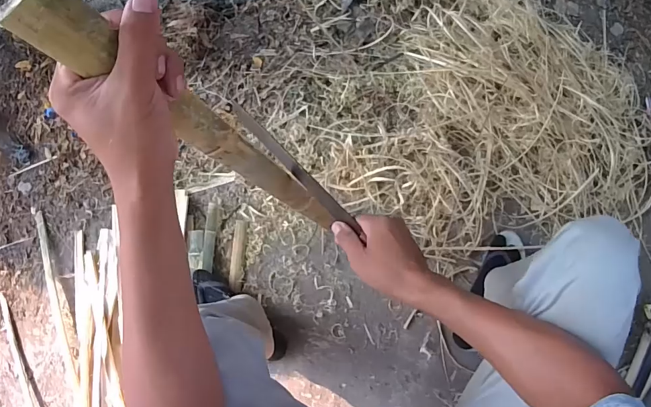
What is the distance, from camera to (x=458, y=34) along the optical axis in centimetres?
80.4

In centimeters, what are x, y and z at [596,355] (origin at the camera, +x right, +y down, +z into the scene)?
(27.0, 14.6, 32.2)

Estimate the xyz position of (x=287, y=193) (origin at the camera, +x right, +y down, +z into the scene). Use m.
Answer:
(-0.048, -0.013, 0.516)

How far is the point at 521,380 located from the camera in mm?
345

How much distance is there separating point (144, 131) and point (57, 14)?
8.7cm

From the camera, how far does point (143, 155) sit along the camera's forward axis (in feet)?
0.75

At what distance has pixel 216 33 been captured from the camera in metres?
0.96

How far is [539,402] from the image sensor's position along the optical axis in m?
0.33

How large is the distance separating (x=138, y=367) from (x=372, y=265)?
263 millimetres

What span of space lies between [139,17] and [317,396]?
740mm

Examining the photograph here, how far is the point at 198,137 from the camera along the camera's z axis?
1.068 feet

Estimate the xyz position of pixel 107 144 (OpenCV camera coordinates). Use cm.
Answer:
(-12.8, -3.5, 22.0)

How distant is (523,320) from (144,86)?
389 millimetres

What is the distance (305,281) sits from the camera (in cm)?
82.6

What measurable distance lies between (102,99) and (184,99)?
0.08 metres

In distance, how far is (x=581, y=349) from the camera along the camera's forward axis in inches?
12.85

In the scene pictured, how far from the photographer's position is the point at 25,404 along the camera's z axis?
0.74 meters

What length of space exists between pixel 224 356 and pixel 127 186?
184 mm
